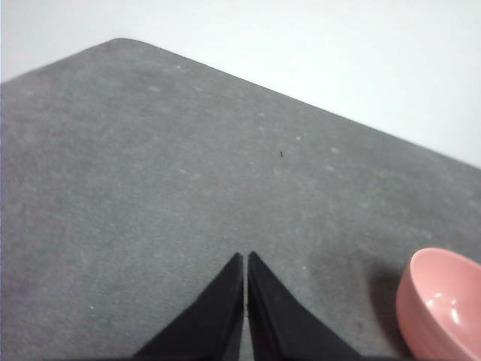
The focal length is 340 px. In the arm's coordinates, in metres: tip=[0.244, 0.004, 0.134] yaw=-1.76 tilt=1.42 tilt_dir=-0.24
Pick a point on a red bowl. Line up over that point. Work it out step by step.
Red bowl: at (441, 304)
Spot straight below the gripper: below the picture
Gap right in the picture ≈ 0.218 m
Gap up in the picture ≈ 0.120 m
Picture right, in the arm's axes = (cos(yaw), sin(yaw)) = (cos(-1.76), sin(-1.76)) = (-0.188, -0.982)
Picture up, in the arm's axes = (-sin(yaw), cos(yaw)) = (0.982, -0.188)
Move = gap right × picture right + gap up × picture up = 0.218 × (-0.188, -0.982) + 0.120 × (0.982, -0.188) = (0.077, -0.237) m
New position = tip + move = (0.244, 0.004) + (0.077, -0.237) = (0.321, -0.233) m
Distance to move = √(0.077² + (-0.237)²) = 0.249 m
Lined up already (within 0.02 m)? 0.249 ≥ 0.02, so no
